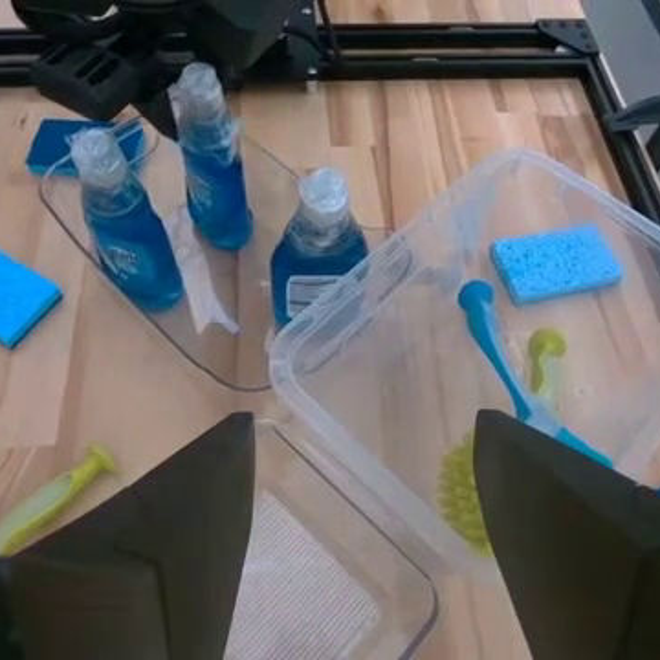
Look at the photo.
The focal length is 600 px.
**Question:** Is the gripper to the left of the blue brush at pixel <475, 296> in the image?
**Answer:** Yes.

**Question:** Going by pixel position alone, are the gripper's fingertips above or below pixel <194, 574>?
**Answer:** Above.

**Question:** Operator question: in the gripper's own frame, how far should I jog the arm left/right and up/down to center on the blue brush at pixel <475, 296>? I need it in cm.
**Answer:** right by 12.6, down by 9.0

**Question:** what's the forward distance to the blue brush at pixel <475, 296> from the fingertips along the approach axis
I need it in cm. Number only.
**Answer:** 38.7

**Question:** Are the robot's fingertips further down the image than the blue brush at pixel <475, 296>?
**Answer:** Yes.

